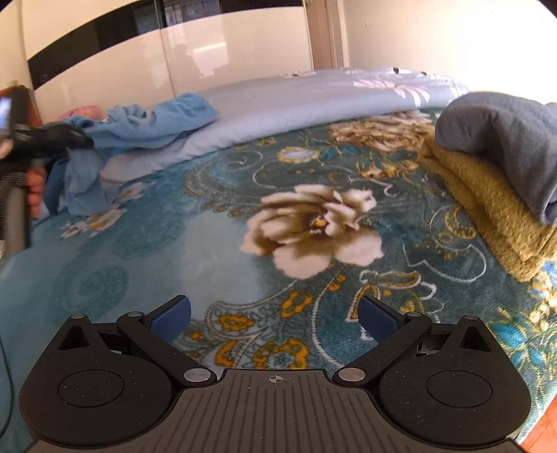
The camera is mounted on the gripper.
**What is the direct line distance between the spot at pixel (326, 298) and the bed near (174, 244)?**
around 18.4 cm

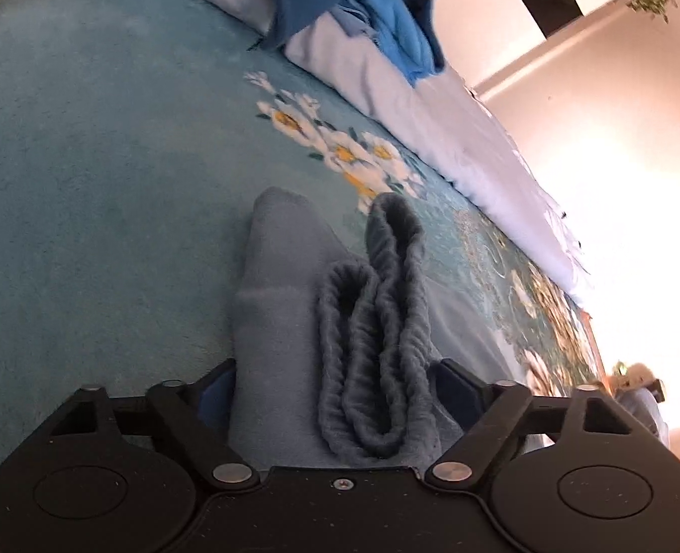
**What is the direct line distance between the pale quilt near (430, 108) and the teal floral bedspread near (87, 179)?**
around 43.7 cm

